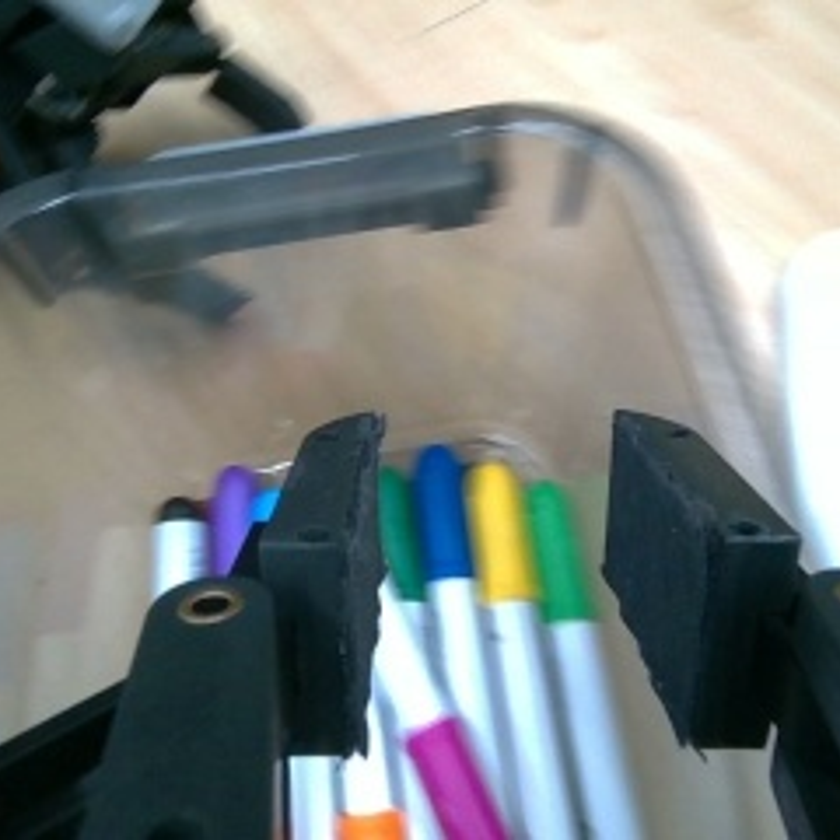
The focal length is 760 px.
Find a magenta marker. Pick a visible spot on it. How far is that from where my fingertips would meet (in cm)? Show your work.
Where the fingertips would meet: pixel (493, 464), depth: about 11.2 cm
Magenta marker: pixel (435, 743), depth: about 20.8 cm
Forward = object depth - fingertip depth = 20.8 - 11.2 = 9.6 cm
Right of the fingertips: about -0.8 cm
Down from the fingertips: about 8.2 cm
Straight-line distance = sqrt(forward^2 + right^2 + down^2) = sqrt(9.6^2 + (-0.8)^2 + 8.2^2) = 12.7 cm
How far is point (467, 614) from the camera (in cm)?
22.8
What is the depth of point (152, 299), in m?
0.20
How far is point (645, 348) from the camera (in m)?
0.17
